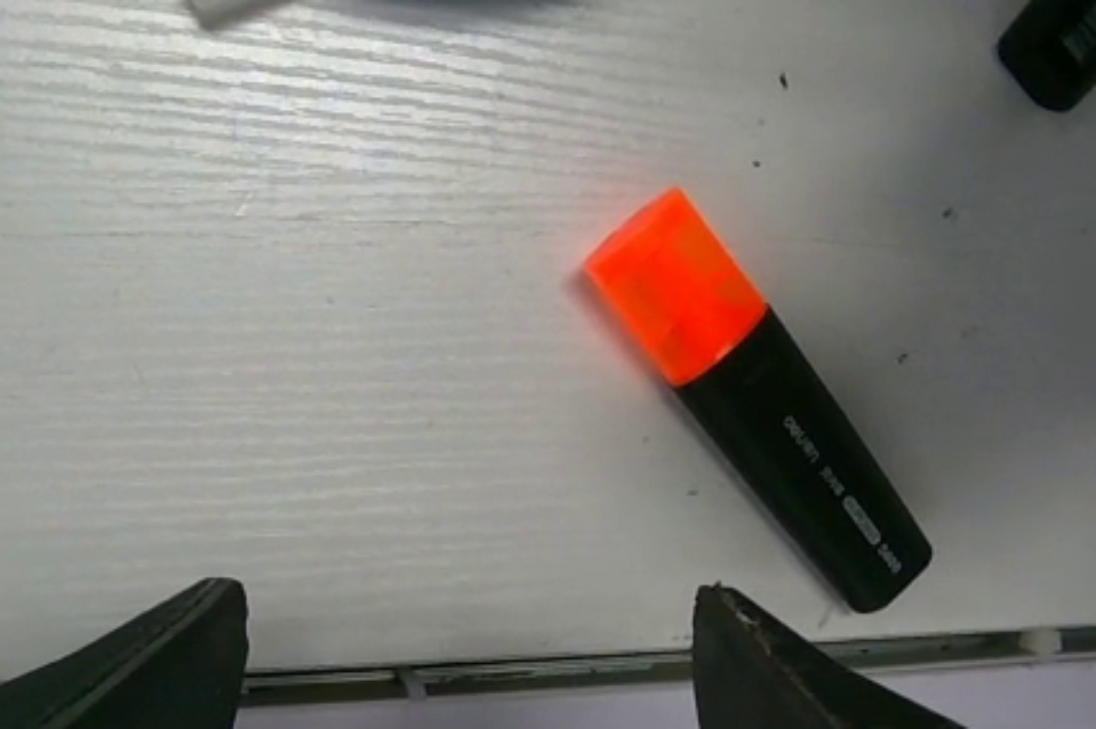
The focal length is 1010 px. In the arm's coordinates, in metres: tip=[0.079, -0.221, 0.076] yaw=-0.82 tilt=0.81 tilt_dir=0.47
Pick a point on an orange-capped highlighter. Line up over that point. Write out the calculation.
Orange-capped highlighter: at (663, 273)
Spot straight below the gripper: (385, 531)
Offset right in the picture ≈ 0.054 m
Offset up in the picture ≈ 0.054 m
Picture right, in the arm's axes = (cos(yaw), sin(yaw)) = (cos(-0.82), sin(-0.82)) = (0.682, -0.731)
Picture up, in the arm's axes = (-sin(yaw), cos(yaw)) = (0.731, 0.682)
Move = offset right * picture right + offset up * picture up = 0.054 * (0.682, -0.731) + 0.054 * (0.731, 0.682) = (0.076, -0.003) m
Goal = tip + move = (0.079, -0.221) + (0.076, -0.003) = (0.155, -0.224) m
Length of the move = sqrt(0.076^2 + (-0.003)^2) = 0.076 m
Lined up already (within 0.02 m)? 0.076 >= 0.02, so no
